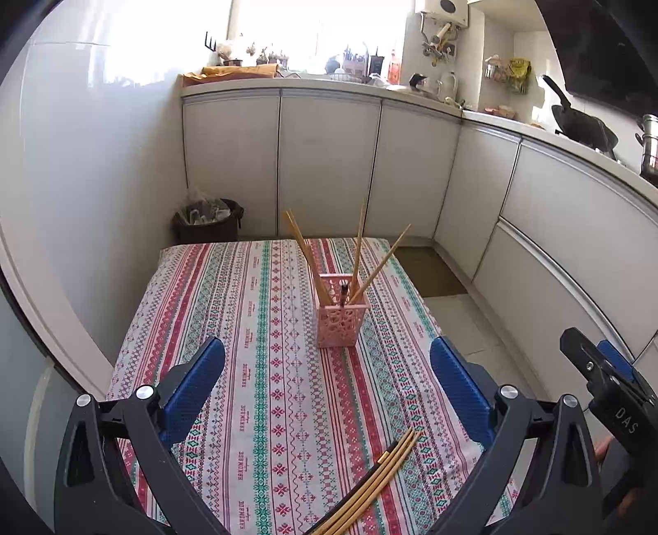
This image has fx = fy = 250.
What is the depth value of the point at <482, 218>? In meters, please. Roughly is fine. Maybe 0.89 meters.
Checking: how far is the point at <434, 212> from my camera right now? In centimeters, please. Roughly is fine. Estimated at 118 centimeters.
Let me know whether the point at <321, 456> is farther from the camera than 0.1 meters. Yes.
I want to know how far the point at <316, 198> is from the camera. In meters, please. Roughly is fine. It's about 1.06 meters away.
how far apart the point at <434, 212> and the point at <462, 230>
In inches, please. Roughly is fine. They're about 8 inches apart.
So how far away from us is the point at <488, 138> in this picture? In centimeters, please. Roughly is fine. 77 centimeters, roughly.
